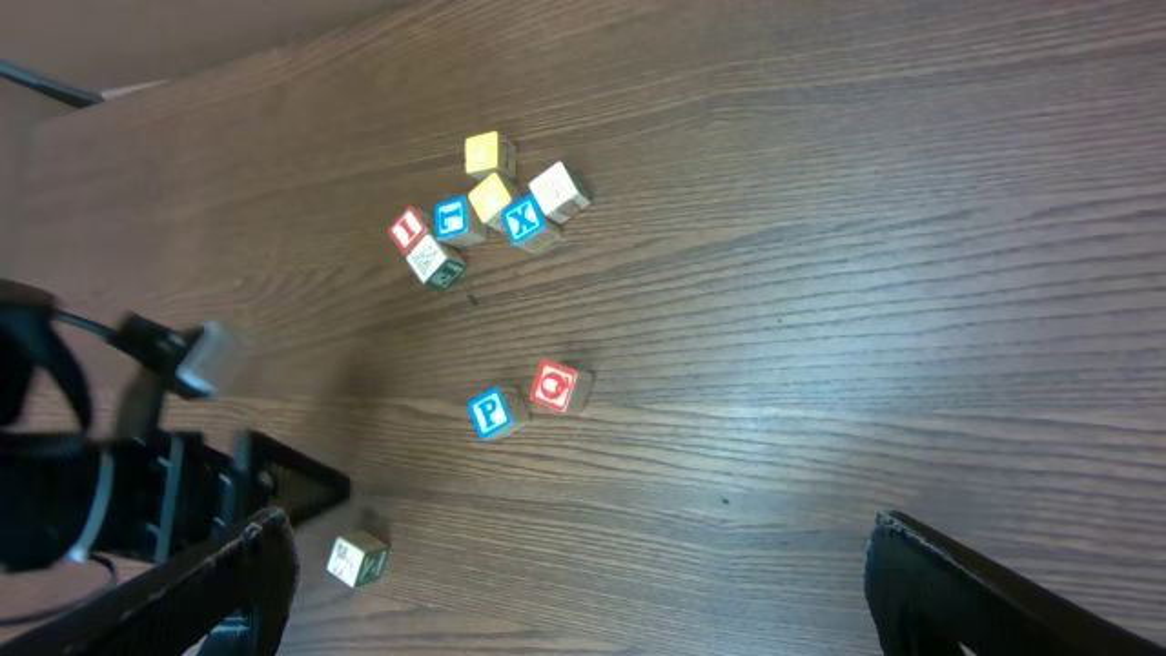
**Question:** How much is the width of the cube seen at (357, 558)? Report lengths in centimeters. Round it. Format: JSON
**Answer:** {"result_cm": 4}

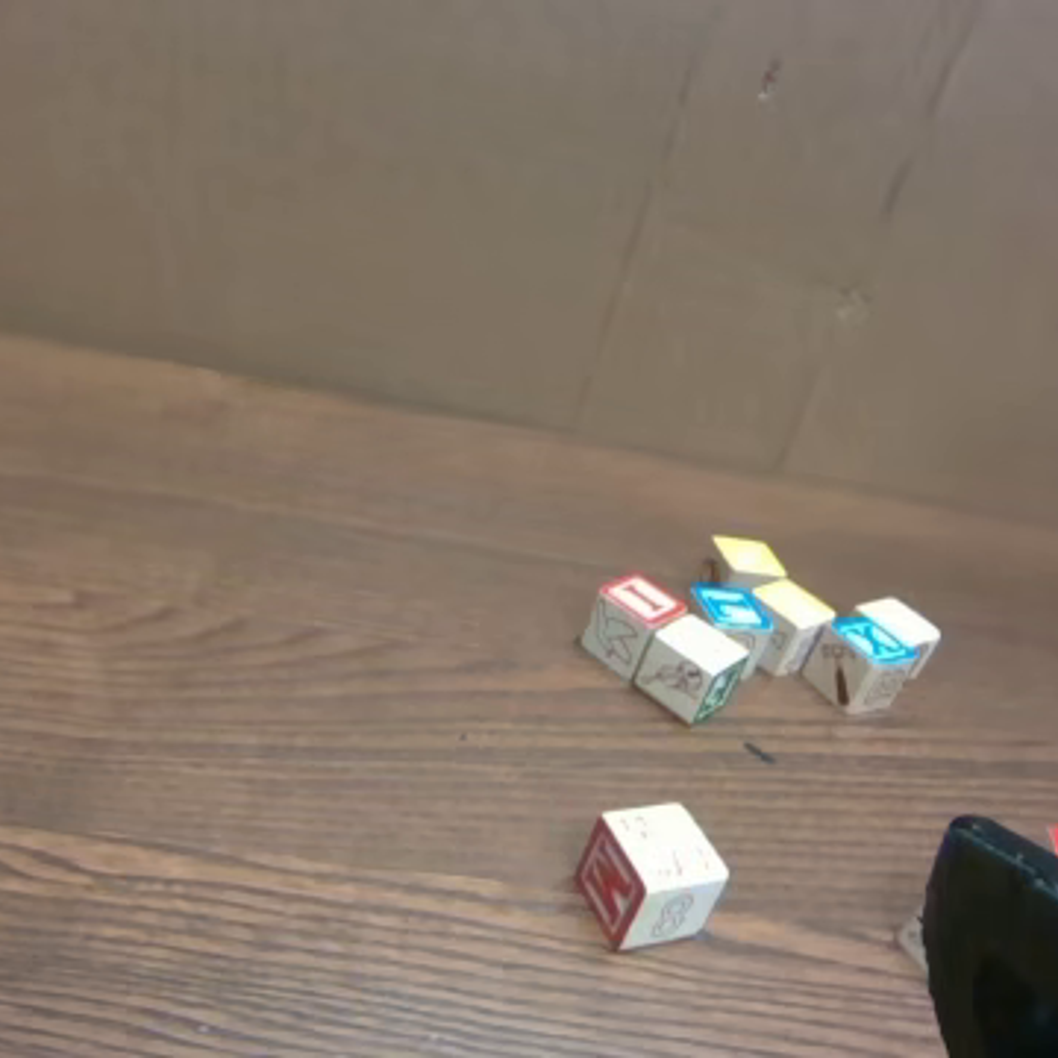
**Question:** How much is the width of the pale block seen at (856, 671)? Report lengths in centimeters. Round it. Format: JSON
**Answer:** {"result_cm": 4}

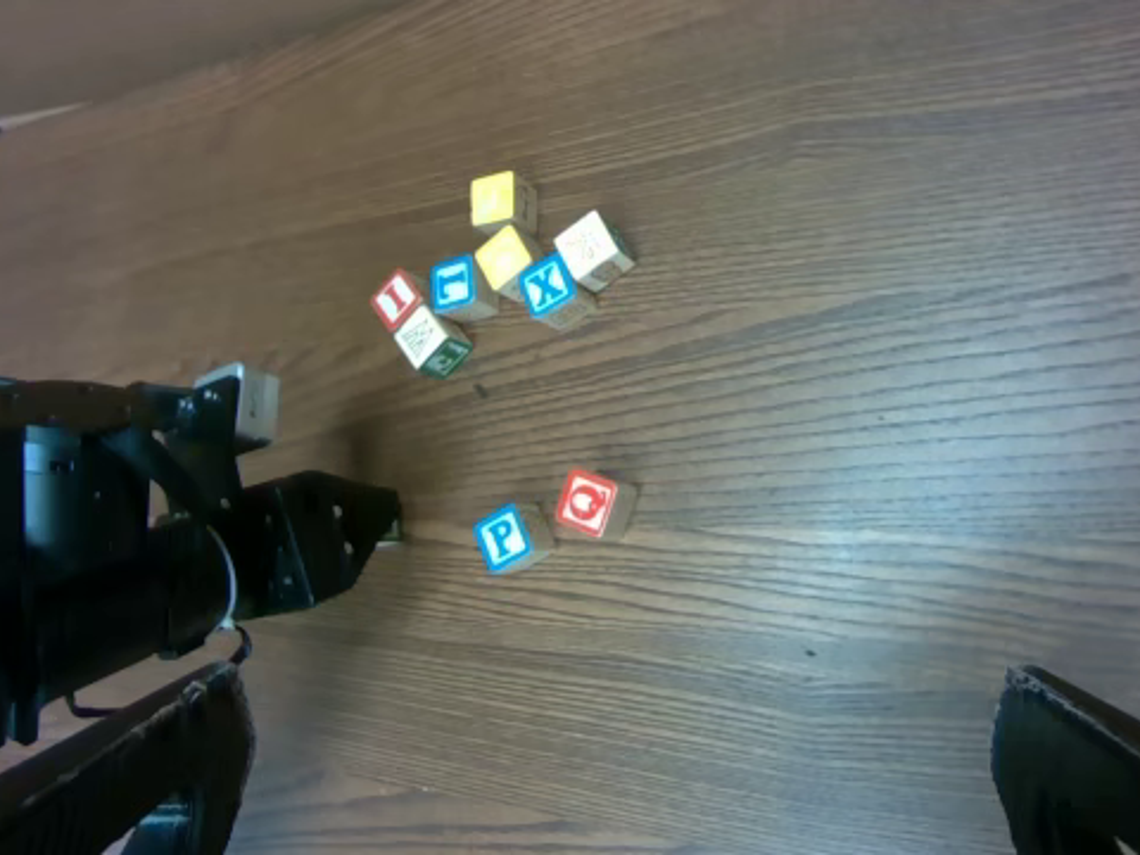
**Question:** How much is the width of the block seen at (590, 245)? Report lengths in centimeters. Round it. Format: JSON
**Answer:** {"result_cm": 3}

